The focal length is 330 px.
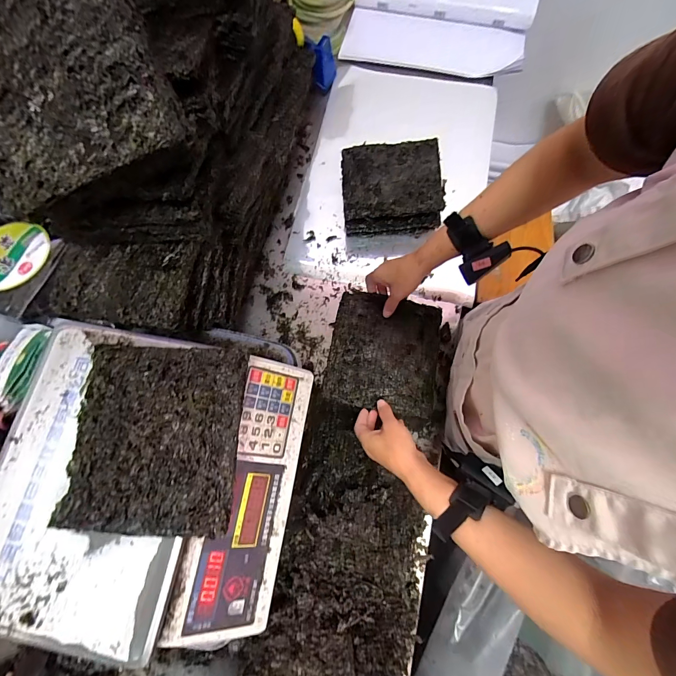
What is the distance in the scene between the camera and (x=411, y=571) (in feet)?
1.886

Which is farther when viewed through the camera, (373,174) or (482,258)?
(373,174)

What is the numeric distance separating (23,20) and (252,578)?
627mm

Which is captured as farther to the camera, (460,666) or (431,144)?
(431,144)

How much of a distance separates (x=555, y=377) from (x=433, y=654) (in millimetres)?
590

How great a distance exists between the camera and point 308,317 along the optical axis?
0.715 m

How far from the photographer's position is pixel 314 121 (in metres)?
0.870

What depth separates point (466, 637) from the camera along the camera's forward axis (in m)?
0.519

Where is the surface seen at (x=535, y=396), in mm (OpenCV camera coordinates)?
(158, 47, 264)

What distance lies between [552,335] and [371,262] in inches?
20.71

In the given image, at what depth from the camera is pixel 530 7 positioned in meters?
0.952

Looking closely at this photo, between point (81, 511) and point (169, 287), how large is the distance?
0.915 feet

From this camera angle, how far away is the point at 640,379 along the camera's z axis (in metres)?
0.193

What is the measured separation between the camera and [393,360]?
1.833 feet

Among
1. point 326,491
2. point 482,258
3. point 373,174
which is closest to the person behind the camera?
point 482,258

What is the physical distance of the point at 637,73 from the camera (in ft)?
0.789

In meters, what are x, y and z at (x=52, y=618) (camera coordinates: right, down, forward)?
(-0.287, 0.282, 0.330)

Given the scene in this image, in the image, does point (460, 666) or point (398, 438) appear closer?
point (398, 438)

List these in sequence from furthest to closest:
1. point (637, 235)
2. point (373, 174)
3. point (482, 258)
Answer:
point (373, 174) → point (482, 258) → point (637, 235)

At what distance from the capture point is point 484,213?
432 mm

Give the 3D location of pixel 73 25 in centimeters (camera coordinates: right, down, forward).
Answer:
(-25.2, -29.8, 32.1)

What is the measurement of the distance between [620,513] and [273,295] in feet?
2.140

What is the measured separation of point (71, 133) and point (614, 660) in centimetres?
66.8
